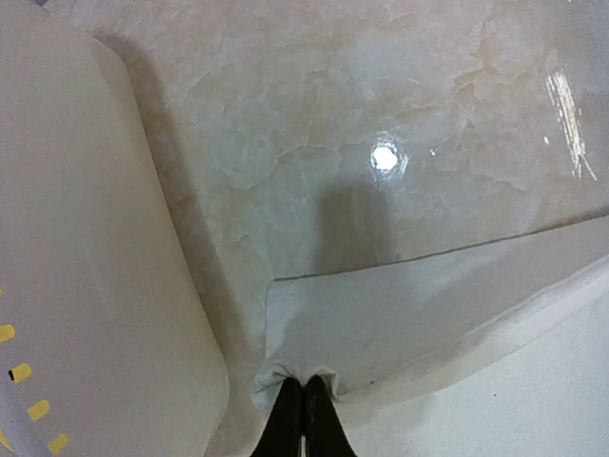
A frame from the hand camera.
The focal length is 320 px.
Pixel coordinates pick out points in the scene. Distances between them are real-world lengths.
Kindly provide the distance between the point at (430, 42) and the point at (162, 181).
approx. 181 millimetres

What distance separates the point at (252, 131) from the point at (304, 386)?
approx. 137 millimetres

distance from camera to the point at (252, 131)?
approx. 176 millimetres

Estimate the distance from the camera to the point at (244, 290).
approx. 188 millimetres

What depth does the camera see the point at (465, 151) at?
approx. 153 millimetres

Give the depth of the point at (517, 347) relative to the camera.
approx. 155 millimetres

Where along the depth axis is the point at (430, 42), counting from the camera?
approx. 150 millimetres

Of the point at (162, 181) and the point at (304, 386), which sits deeper in the scene?
the point at (162, 181)

